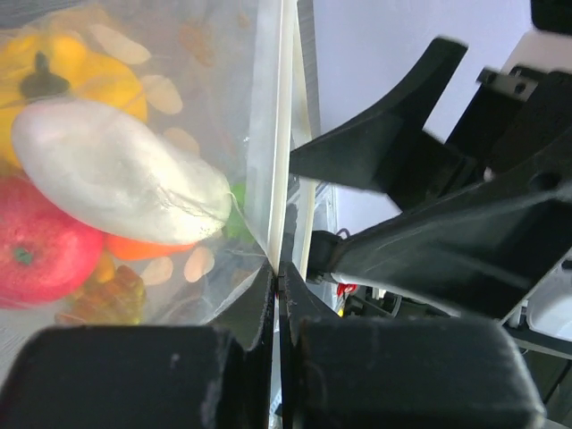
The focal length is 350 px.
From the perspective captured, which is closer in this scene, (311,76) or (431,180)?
(431,180)

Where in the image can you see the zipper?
[284, 134]

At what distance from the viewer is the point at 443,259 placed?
142mm

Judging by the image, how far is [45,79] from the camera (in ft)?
0.908

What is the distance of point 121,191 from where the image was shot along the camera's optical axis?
0.212 metres

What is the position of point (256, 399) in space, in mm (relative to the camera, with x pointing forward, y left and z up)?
(62, 5, -33)

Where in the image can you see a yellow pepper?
[80,80]

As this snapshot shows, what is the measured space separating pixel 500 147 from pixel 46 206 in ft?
0.924

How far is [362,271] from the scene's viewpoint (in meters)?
0.140

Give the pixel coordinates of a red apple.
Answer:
(36,255)

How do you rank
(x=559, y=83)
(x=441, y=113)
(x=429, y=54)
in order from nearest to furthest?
(x=559, y=83) < (x=429, y=54) < (x=441, y=113)

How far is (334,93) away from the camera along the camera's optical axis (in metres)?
0.751

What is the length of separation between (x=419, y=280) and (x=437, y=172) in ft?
0.273

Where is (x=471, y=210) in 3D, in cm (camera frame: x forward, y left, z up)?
(12.8, -6.8, 0.2)

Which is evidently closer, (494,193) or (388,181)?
(494,193)

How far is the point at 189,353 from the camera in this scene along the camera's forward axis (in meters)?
0.032

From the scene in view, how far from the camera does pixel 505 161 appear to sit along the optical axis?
0.163 m

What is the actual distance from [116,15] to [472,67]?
565mm

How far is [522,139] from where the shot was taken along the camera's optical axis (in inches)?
6.25

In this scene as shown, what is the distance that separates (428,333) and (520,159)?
15.8 centimetres
